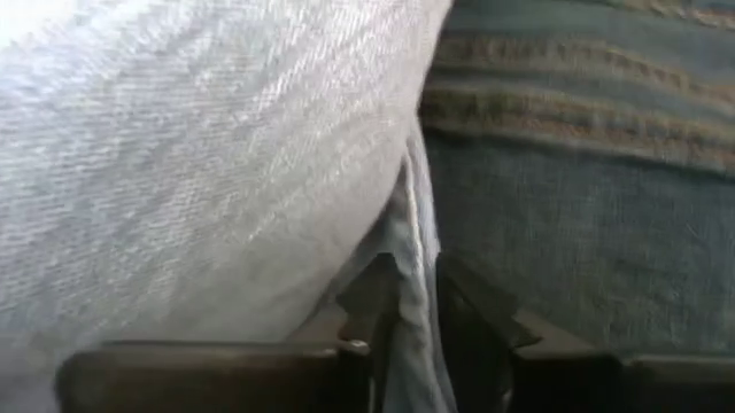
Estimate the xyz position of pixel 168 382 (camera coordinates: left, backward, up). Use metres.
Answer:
(0.020, -0.036, -0.017)

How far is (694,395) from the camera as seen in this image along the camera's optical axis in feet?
0.112

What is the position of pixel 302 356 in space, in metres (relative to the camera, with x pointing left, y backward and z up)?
(0.006, -0.035, -0.014)

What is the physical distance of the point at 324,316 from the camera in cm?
6.9

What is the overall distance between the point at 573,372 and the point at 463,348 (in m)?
0.039

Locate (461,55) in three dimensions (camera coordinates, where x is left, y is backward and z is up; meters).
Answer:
(-0.036, -0.148, 0.062)

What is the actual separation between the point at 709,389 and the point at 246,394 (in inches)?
1.71

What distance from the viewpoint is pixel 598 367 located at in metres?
0.037

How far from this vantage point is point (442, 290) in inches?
3.59

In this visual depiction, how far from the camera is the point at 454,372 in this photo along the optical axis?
0.277 ft

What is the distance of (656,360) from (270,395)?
37 mm

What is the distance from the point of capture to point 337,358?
0.035m

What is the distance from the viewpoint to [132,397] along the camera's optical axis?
0.037 m

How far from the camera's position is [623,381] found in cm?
3.4

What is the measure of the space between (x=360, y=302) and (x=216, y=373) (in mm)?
41

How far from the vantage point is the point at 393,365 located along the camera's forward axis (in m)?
0.090

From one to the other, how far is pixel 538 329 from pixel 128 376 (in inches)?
2.35
